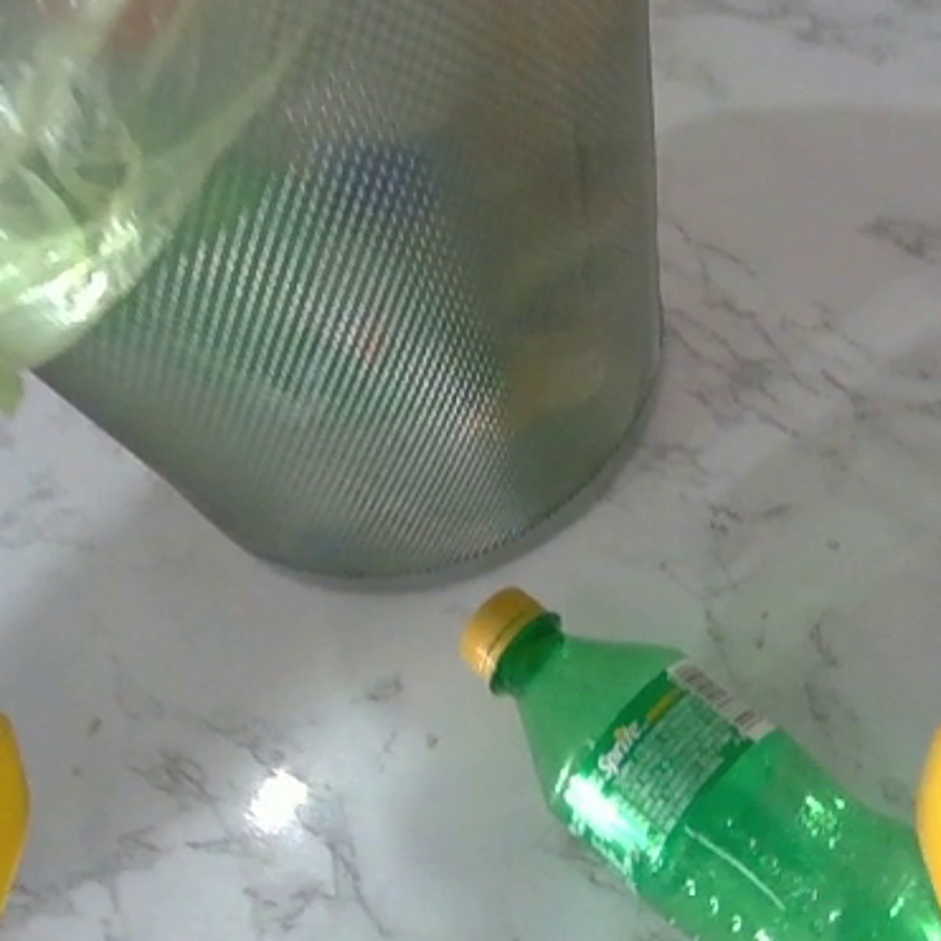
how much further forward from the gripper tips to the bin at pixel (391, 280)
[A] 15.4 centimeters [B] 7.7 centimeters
[A] 15.4 centimeters

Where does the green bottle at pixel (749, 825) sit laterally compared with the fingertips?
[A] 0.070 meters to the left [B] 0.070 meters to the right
[B] 0.070 meters to the right

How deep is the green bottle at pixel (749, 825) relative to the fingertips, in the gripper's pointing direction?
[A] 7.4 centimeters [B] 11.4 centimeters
[B] 11.4 centimeters

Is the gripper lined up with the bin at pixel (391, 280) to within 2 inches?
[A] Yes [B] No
[A] Yes

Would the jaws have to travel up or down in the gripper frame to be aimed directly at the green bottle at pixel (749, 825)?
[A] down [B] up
[A] down

